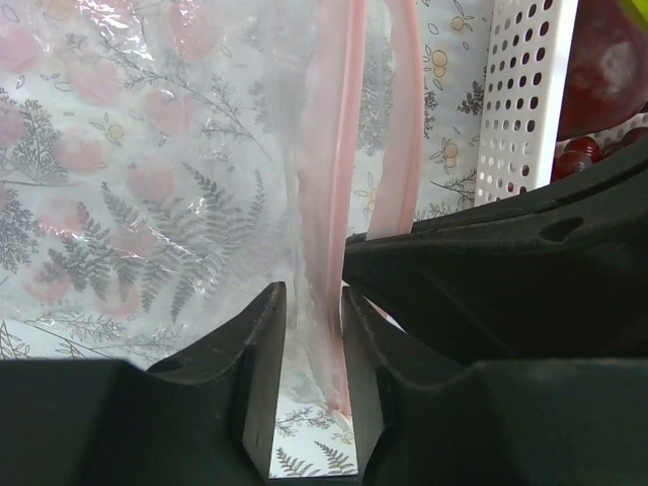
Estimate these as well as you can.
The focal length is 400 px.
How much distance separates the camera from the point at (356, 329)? It's 9.9 cm away.
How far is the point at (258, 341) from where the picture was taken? 8.9 cm.
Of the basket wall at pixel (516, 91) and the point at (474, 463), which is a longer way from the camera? The basket wall at pixel (516, 91) is deeper.
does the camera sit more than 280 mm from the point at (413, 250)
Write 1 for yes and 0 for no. 0
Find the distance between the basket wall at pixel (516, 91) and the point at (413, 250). The distance is about 14.9 cm.
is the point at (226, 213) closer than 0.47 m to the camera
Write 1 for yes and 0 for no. 1
